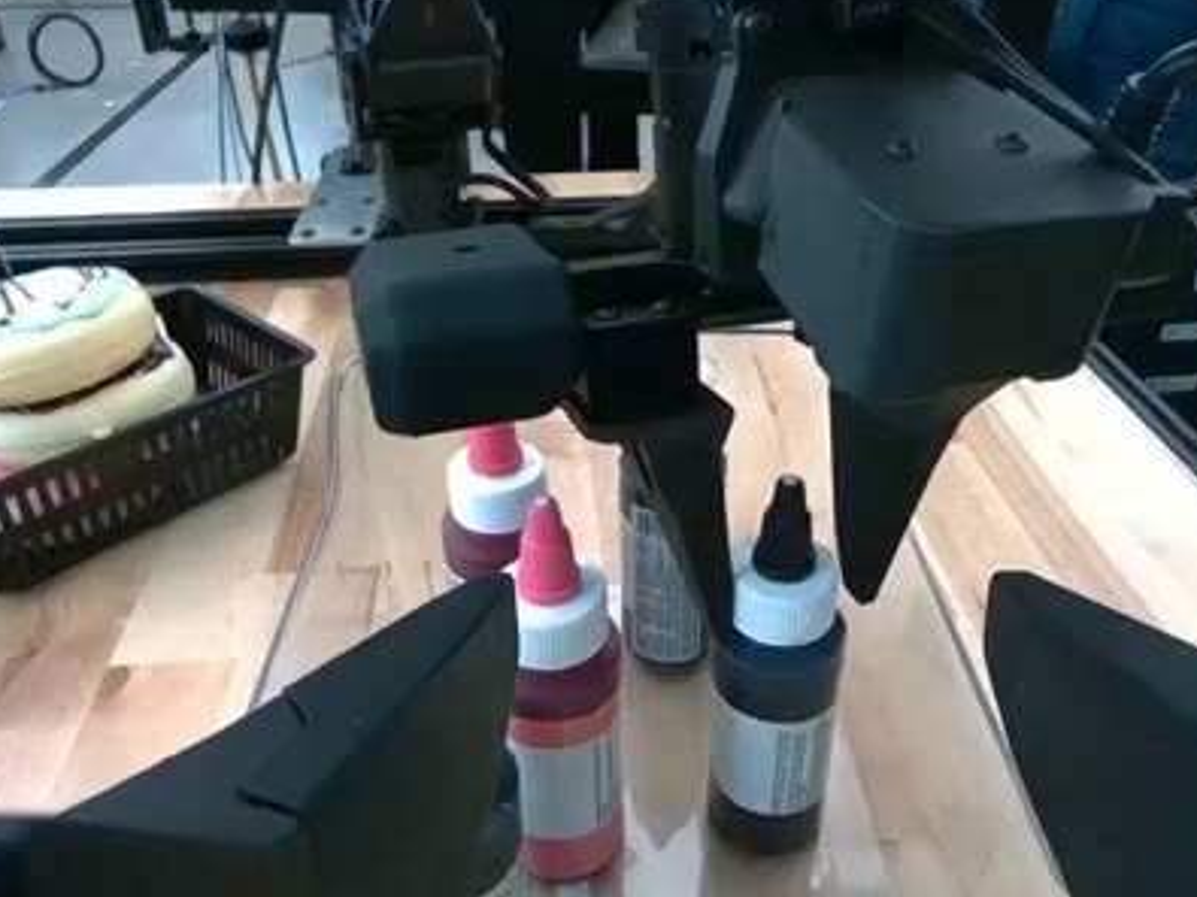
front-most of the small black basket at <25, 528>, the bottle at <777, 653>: the bottle
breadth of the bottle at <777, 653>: 1.2 inches
